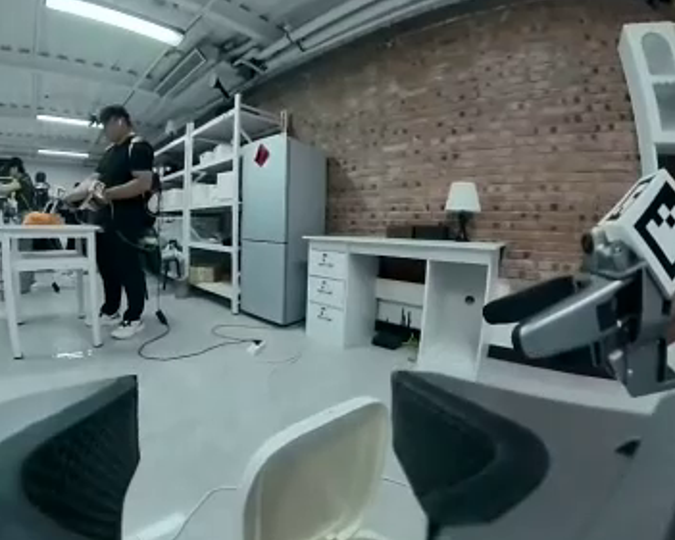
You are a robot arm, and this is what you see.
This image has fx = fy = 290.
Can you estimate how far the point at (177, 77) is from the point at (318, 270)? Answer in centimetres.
308 cm
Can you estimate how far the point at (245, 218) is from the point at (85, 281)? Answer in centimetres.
259 cm
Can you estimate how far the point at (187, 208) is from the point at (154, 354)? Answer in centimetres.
199 cm
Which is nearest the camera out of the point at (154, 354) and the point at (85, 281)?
It looks like the point at (154, 354) is nearer.
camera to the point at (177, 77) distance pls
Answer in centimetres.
Somewhere near 279 cm.
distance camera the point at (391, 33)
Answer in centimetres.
About 211 cm from the camera.
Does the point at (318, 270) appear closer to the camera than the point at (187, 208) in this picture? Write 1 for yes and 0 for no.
1
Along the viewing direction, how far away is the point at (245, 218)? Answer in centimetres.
Roughly 245 cm from the viewpoint.
